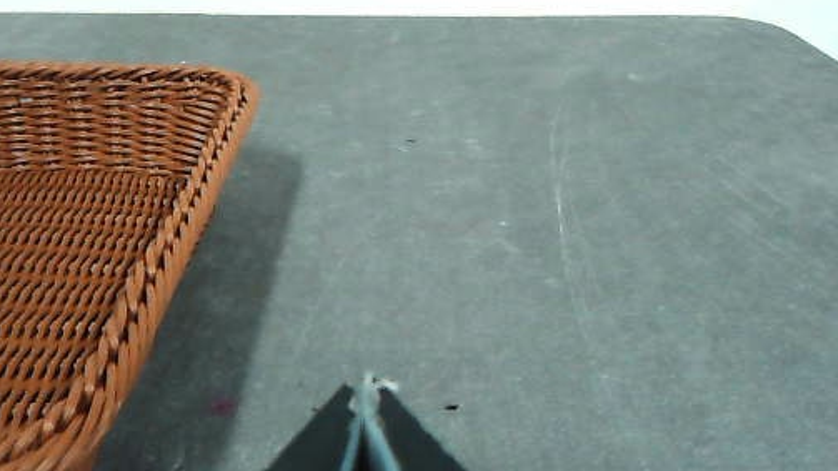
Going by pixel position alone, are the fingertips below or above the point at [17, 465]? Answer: The fingertips appear above the point at [17, 465] in the frame.
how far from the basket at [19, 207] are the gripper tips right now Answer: About 313 mm straight-line.
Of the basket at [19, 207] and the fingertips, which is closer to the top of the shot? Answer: The basket at [19, 207] is nearer the top of the shot than the fingertips.
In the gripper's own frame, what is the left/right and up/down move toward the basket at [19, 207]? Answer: It's 179 mm to the left and 44 mm down.
